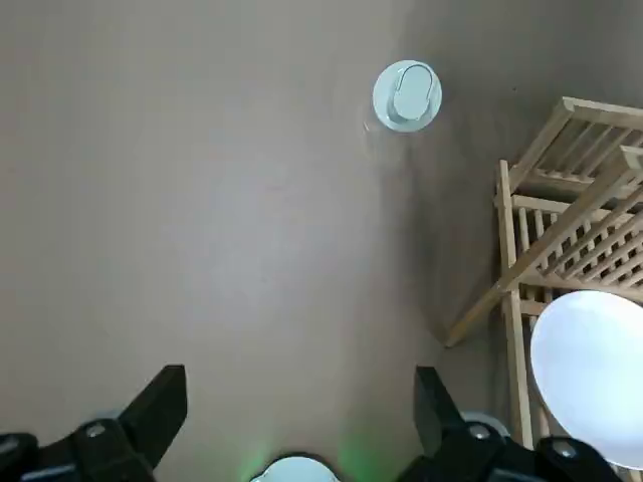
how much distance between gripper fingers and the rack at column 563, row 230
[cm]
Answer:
32.8 centimetres
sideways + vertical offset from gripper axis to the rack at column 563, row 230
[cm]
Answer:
right by 23.5 centimetres / up by 3.8 centimetres
